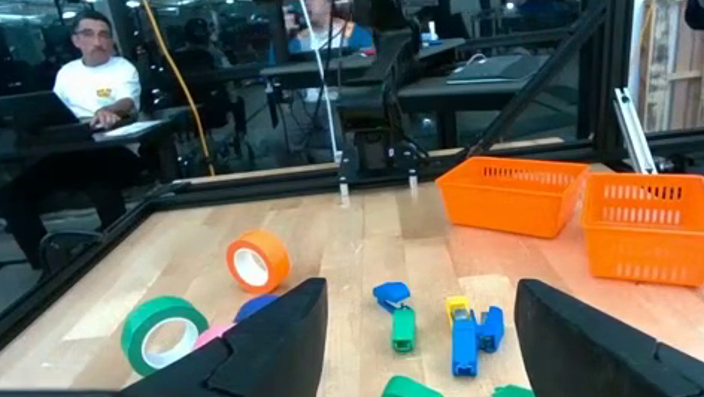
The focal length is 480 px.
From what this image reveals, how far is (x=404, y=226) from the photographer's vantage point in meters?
0.62

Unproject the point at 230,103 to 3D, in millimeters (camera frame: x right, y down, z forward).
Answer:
(-690, -538, 2811)

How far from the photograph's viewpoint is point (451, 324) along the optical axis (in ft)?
1.34

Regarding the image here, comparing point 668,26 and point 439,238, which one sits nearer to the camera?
point 439,238

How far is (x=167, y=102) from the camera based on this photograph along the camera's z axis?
2.69 metres

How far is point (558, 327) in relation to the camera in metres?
0.08

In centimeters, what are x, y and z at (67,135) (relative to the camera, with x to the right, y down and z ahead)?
(-115.1, -25.6, 201.5)

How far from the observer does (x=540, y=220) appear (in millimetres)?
526

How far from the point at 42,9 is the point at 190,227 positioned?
3268 mm

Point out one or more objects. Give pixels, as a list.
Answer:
- green roll [161,336]

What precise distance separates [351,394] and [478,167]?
1.279 feet

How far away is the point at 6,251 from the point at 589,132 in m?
3.73

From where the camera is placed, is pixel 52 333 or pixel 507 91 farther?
pixel 507 91

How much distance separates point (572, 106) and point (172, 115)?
201.6cm

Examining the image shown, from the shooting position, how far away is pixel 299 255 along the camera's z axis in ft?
1.88

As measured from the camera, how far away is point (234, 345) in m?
0.07

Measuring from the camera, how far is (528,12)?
9.324 ft

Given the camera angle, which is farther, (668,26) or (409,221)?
(668,26)
